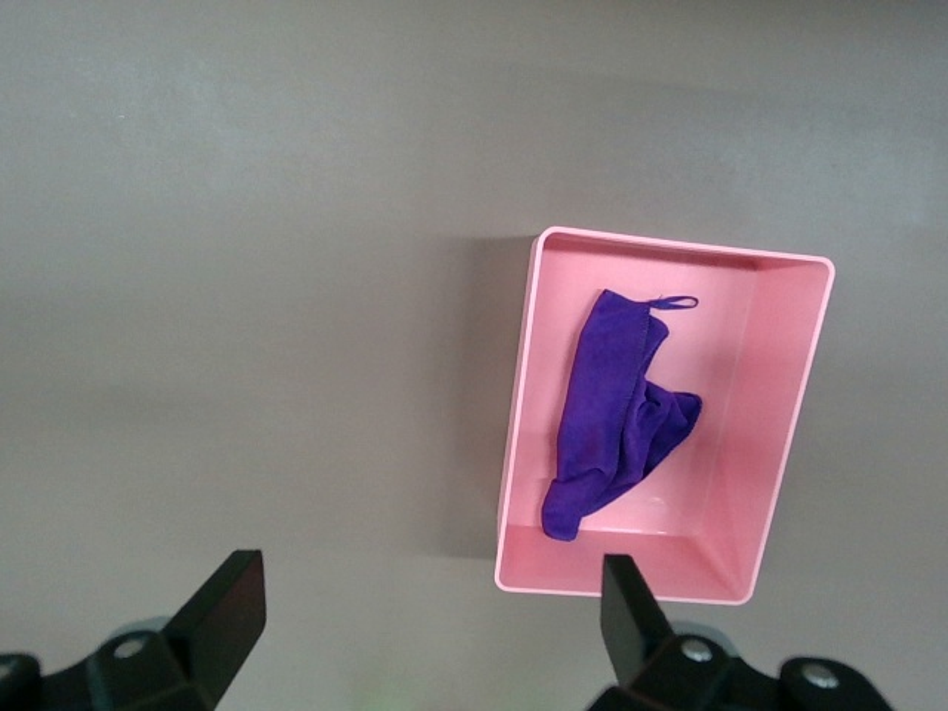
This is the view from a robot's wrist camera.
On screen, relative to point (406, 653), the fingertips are higher.
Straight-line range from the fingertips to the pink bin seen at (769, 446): 43.9 cm.
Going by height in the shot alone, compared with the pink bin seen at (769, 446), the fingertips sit lower.
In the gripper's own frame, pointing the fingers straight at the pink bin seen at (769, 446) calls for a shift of 27.4 cm right and 5.9 cm down.
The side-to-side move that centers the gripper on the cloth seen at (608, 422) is 14.3 cm right.
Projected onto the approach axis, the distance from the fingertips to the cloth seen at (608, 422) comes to 39.8 cm.
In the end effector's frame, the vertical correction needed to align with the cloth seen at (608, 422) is 5.1 cm down.
